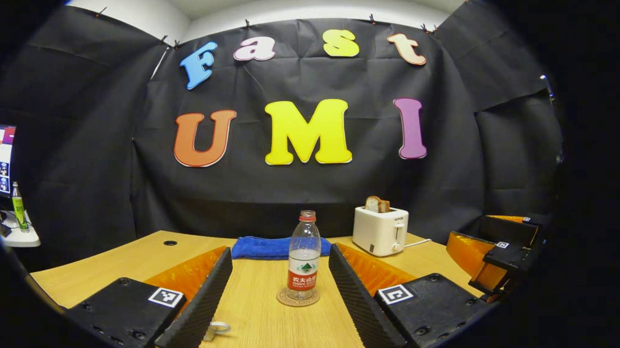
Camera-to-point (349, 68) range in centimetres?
75.7
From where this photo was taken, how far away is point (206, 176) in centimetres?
70.8
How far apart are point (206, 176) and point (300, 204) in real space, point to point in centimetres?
39.6
